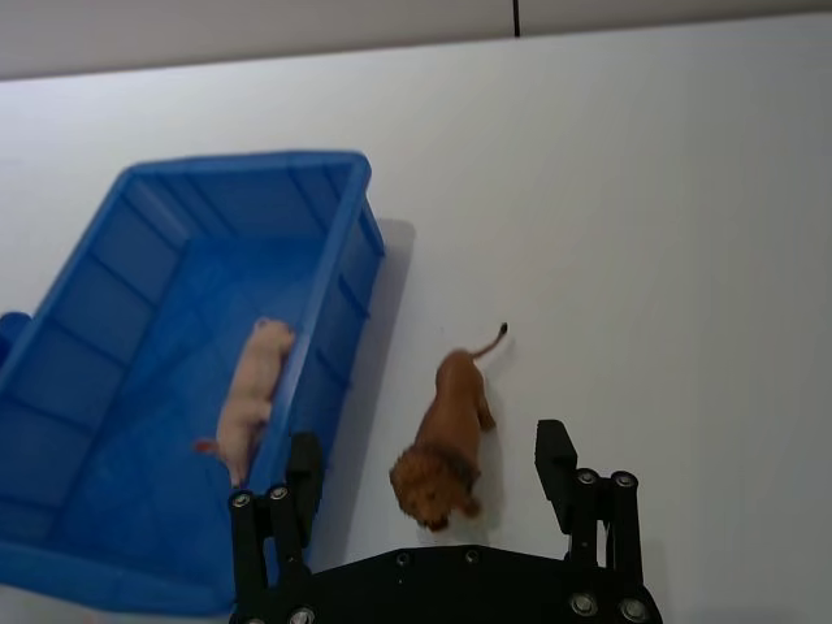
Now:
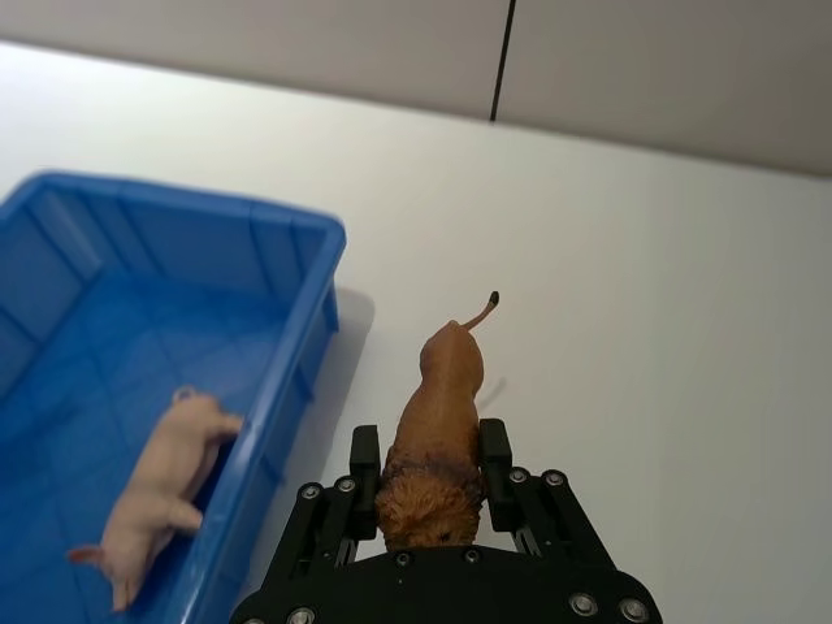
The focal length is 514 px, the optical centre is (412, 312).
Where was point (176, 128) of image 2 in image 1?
[232, 110]
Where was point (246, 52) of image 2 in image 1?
[279, 26]
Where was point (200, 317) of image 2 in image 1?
[271, 265]
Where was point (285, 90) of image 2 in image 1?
[320, 53]
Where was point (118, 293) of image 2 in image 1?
[205, 256]
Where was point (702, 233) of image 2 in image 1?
[746, 100]
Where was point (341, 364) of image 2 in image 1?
[391, 285]
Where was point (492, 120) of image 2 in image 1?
[516, 35]
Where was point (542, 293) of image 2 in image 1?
[573, 191]
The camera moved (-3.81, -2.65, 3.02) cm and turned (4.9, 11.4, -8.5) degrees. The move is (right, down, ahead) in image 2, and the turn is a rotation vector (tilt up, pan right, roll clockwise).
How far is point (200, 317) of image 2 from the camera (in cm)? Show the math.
Match in image 1: (271, 265)
Lens distortion: small
Corrected for the turn = (271, 265) rotated by (-4.9, -11.4, 8.5) degrees = (161, 277)
Parallax in y = 277 - 317 = -40 px
Pixels from centre = 277 - 312 = -35 px
Depth = (focal length * move down - pixels from centre * move ahead) / parallax = (514 * (-2.65) - (-35) * 3.02) / (-40) = (-1362.1 - (-105.7)) / (-40) = -1256.4 / (-40) = 31.4 cm
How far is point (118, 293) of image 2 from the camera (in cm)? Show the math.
Match in image 1: (205, 256)
Lens distortion: small
Corrected for the turn = (205, 256) rotated by (-4.9, -11.4, 8.5) degrees = (86, 256)
Parallax in y = 256 - 293 = -37 px
Pixels from centre = 256 - 312 = -56 px
Depth = (focal length * move down - pixels from centre * move ahead) / parallax = (514 * (-2.65) - (-56) * 3.02) / (-37) = (-1362.1 - (-169.12)) / (-37) = -1192.98 / (-37) = 32.2 cm
